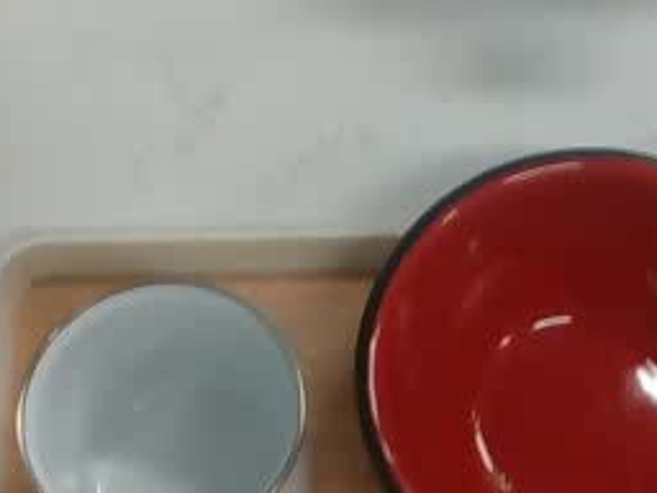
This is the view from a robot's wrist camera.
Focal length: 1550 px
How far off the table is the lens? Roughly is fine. ~540 mm
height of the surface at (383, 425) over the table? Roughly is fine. ~61 mm
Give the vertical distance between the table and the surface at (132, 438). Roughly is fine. ~54 mm
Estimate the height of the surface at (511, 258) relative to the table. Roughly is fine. ~41 mm
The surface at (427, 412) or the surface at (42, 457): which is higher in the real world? the surface at (42, 457)
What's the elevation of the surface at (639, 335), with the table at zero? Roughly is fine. ~17 mm
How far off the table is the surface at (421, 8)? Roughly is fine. ~0 mm
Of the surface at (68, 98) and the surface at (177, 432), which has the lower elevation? the surface at (68, 98)
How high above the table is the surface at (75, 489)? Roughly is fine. ~74 mm
